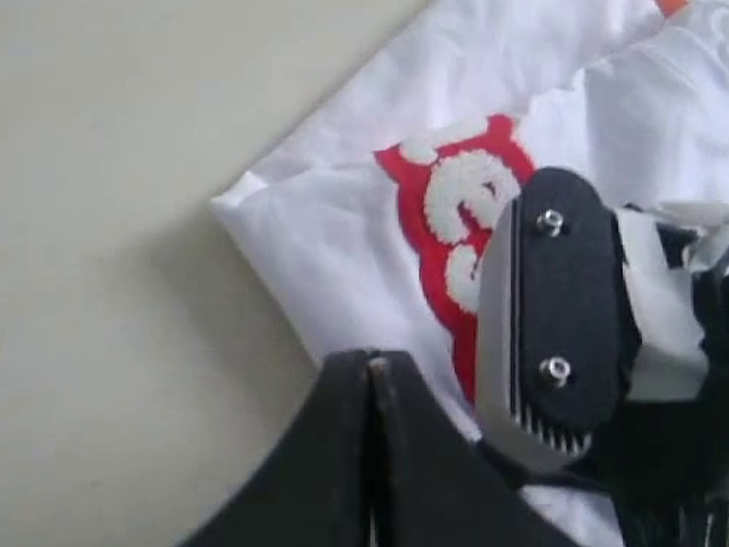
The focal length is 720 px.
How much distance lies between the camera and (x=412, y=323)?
34.0 cm

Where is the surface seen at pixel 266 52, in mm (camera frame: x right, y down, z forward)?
(-51, -114, 367)

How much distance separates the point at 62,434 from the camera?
0.31m

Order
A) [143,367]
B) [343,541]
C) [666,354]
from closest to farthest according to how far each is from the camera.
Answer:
[343,541] → [666,354] → [143,367]

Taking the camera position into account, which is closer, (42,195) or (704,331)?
(704,331)

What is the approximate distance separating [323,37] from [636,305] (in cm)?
23.7

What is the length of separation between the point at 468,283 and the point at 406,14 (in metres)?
0.15

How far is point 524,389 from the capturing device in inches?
7.44

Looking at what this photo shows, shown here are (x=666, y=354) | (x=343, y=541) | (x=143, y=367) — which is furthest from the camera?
(x=143, y=367)

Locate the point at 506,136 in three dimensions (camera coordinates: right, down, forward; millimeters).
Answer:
(73, -70, 368)

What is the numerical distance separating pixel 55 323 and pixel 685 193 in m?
0.31

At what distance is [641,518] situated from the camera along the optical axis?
0.22 metres

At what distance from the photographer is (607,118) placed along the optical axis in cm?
37.7

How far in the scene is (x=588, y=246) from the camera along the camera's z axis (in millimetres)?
210

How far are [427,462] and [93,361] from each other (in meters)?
0.27

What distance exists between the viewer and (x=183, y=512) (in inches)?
12.40

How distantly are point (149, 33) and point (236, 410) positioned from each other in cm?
19.1

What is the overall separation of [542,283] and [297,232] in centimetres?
16.5

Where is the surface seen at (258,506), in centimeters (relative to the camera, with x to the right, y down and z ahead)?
(-1.1, 2.3, 7.6)

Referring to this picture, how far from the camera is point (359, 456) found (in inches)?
3.51

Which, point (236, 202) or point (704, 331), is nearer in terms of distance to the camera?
point (704, 331)

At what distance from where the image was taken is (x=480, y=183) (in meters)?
0.36

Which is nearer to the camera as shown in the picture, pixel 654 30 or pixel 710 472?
pixel 710 472
